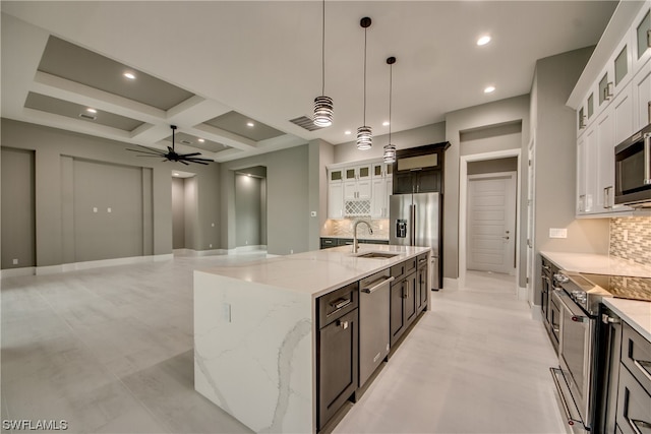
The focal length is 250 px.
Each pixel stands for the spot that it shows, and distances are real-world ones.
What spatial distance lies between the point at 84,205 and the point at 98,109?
302 centimetres

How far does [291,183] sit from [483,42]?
18.3 ft

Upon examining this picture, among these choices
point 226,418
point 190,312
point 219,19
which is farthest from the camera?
point 190,312

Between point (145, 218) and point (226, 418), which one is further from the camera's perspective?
point (145, 218)

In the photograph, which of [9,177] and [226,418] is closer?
[226,418]

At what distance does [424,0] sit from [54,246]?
871cm

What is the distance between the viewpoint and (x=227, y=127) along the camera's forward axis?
6.44 meters

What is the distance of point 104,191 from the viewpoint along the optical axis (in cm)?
695

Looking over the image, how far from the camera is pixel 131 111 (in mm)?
4898

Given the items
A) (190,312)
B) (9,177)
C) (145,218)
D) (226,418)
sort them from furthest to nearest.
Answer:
(145,218) > (9,177) > (190,312) > (226,418)

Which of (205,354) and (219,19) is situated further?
(219,19)

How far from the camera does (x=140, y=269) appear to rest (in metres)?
6.41

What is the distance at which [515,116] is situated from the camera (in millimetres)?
4129

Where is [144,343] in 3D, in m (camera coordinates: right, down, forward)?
(-1.89, 1.32, 2.61)

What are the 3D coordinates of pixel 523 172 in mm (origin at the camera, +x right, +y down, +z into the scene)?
(3278, -741, 4133)

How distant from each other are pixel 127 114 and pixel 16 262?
427 cm

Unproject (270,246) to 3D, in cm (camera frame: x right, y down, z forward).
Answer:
(-178, 95, 802)

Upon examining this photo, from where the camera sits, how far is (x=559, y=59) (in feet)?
10.2

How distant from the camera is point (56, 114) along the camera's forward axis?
5492mm

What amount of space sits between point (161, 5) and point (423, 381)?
13.6 ft

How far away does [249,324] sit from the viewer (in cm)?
151

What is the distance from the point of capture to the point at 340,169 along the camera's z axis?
6.40 meters

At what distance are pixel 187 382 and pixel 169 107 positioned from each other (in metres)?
5.25
